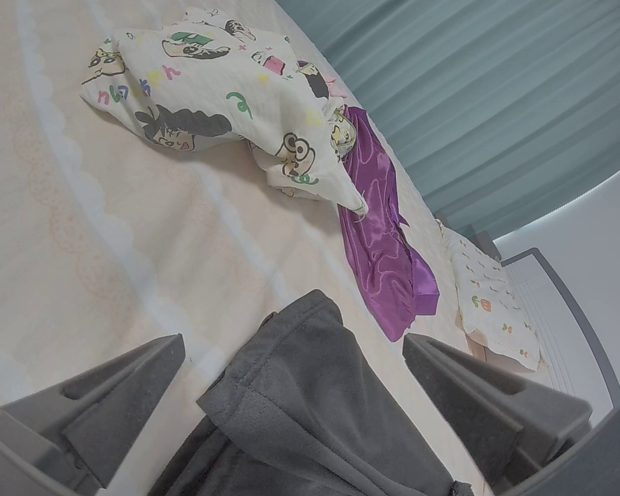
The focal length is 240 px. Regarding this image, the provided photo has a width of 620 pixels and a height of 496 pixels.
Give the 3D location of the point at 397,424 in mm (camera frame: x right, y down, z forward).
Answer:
(87, 173, 201)

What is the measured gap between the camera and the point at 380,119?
1.318m

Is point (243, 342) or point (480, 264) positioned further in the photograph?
point (480, 264)

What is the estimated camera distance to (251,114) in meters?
0.141

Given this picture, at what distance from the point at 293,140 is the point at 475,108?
1.514 meters

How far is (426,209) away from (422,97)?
2.315ft

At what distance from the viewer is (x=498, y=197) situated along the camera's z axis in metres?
1.298

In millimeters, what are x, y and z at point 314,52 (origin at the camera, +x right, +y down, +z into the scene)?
(31, -795, 790)

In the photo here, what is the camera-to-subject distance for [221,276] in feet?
0.481

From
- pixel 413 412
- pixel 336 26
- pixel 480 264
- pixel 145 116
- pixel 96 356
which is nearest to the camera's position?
pixel 96 356

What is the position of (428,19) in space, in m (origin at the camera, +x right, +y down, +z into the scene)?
(0.707, -1.262, 0.919)

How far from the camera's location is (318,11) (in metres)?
1.042

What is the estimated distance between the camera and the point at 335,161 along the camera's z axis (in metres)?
0.191

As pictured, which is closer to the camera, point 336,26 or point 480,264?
point 480,264

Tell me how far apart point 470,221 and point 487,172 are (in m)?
0.355

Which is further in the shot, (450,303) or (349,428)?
(450,303)

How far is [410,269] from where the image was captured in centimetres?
31.6

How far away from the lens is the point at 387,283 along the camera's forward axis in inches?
10.79

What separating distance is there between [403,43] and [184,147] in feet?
5.094

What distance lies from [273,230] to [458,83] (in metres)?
1.532

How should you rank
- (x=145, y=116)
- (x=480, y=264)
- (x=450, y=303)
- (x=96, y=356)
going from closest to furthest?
(x=96, y=356) < (x=145, y=116) < (x=450, y=303) < (x=480, y=264)

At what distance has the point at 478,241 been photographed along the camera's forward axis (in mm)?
1366

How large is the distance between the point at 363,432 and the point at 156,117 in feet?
0.893
